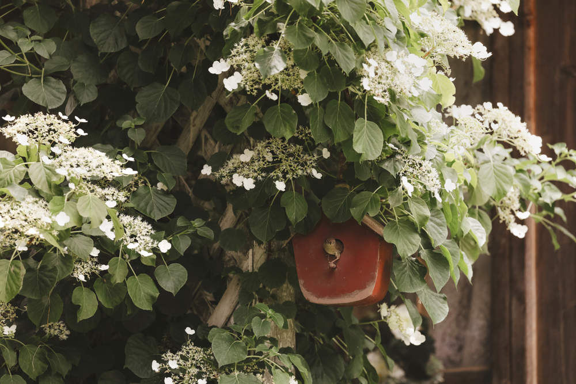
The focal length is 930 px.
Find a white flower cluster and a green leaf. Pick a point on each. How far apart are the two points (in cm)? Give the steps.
White flower cluster: pixel (268, 164), depth ≈ 159.9 cm
Green leaf: pixel (157, 102), depth ≈ 165.5 cm
Offset across the image ≈ 22.7 cm
Depth offset = 165.5 − 159.9 = 5.6 cm
Distance = √(offset across the image² + depth offset²) = √(22.7² + 5.6²) = 23.4 cm
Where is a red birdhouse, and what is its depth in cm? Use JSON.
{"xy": [346, 269], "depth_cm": 159.1}
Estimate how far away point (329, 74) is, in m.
1.495
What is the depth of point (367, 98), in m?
1.520
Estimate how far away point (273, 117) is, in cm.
152.5
